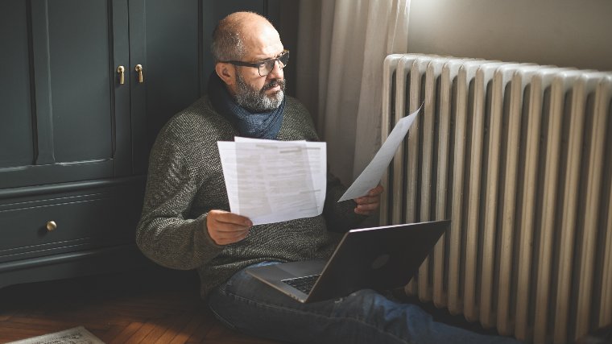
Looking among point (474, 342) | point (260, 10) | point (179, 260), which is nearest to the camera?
point (474, 342)

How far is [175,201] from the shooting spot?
6.18 feet

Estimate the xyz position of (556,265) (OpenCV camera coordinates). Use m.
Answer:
(0.61, 0.23, 1.82)

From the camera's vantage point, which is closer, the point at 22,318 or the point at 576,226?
the point at 576,226

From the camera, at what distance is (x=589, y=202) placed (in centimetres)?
162

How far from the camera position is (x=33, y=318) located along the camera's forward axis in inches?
82.9

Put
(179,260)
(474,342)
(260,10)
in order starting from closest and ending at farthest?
(474,342), (179,260), (260,10)

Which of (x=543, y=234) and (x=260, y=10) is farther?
(x=260, y=10)

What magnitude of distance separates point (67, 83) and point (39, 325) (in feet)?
2.19

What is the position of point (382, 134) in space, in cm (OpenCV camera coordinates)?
(21, -10, 210)

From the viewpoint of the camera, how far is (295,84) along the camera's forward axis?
98.5 inches

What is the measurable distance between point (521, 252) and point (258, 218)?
0.64m

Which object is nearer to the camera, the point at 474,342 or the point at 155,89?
the point at 474,342

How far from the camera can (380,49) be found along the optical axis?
2168 mm

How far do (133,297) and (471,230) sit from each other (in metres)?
1.05

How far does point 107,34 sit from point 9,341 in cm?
85

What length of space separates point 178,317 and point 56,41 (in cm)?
83

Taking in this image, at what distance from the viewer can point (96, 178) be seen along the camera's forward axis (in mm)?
2104

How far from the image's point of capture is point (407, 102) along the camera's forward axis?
205cm

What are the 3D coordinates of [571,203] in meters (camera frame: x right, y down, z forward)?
(0.58, 0.07, 1.65)

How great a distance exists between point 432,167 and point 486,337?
595 mm

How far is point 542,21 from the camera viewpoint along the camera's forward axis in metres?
1.86

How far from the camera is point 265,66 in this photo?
1960 millimetres
